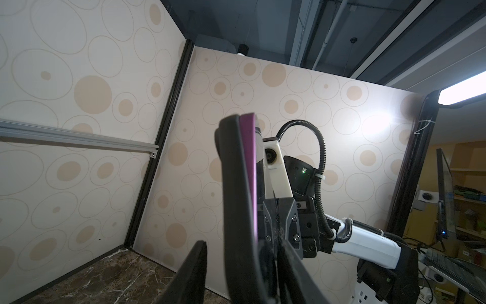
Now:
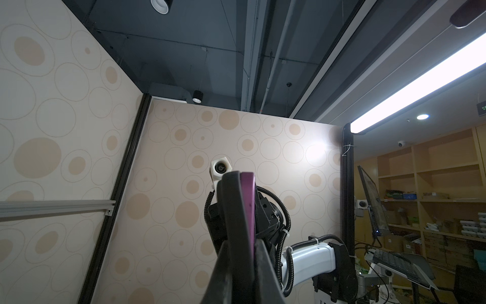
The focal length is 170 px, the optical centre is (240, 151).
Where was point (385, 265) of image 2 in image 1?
[439, 270]
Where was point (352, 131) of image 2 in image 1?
[441, 101]
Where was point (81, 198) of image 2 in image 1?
[130, 138]
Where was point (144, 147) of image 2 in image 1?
[185, 98]
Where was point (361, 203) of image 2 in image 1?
[425, 195]
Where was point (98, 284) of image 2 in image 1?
[145, 211]
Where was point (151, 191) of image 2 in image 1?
[189, 142]
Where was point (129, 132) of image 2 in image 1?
[172, 81]
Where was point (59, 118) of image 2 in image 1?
[108, 58]
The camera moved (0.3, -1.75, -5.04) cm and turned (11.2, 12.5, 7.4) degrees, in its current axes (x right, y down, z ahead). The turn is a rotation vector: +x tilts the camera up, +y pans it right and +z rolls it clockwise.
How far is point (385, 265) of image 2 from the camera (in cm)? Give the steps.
Match in image 1: (439, 270)
Lens distortion: small, but non-square pixels can throw off triangulation
Depth ≈ 63.3 cm
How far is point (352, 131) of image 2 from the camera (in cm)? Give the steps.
Match in image 1: (441, 101)
Lens distortion: small
Corrected for the turn = (441, 101) rotated by (-11.2, -12.5, -7.4) degrees = (360, 124)
Parallax in x = 360 - 352 = 8 px, too small to triangulate
Depth ≈ 77.9 cm
